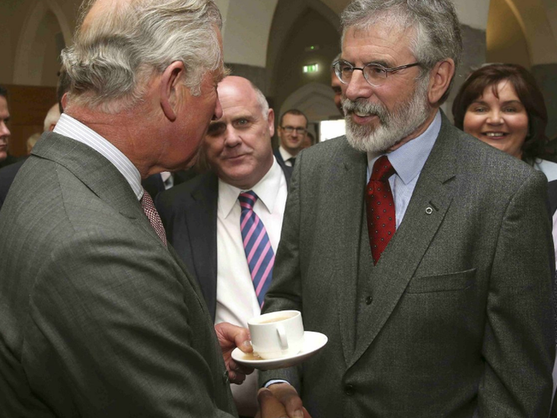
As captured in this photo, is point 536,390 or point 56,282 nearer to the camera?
point 56,282

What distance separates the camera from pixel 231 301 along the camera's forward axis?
2.22 meters

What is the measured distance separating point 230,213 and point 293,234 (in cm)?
69

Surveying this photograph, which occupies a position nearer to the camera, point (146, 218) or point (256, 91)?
point (146, 218)

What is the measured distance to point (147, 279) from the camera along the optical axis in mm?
1035

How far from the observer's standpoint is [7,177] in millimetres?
2901

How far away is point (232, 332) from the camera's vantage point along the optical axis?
173 cm

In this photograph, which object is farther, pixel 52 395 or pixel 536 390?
pixel 536 390

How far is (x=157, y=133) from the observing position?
1.25 m

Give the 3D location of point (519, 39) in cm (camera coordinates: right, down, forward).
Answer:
(275, -194, 657)

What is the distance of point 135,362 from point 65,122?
53 centimetres

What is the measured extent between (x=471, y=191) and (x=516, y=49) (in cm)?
587

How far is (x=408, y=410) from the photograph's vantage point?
1498 millimetres

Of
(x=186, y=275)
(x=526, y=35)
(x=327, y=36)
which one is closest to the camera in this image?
(x=186, y=275)

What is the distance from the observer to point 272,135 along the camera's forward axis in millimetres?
2704

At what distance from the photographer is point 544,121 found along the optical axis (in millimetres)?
2873

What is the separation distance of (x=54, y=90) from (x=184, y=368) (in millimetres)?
10128

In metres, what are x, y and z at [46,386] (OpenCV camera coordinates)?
(-0.40, 0.31, 1.03)

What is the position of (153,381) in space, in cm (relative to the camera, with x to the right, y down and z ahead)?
(-22, 30, 102)

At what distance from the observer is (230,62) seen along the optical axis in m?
6.58

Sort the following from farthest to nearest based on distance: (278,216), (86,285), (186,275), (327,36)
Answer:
(327,36), (278,216), (186,275), (86,285)

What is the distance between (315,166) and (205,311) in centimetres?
74

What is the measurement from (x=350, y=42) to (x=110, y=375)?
110 cm
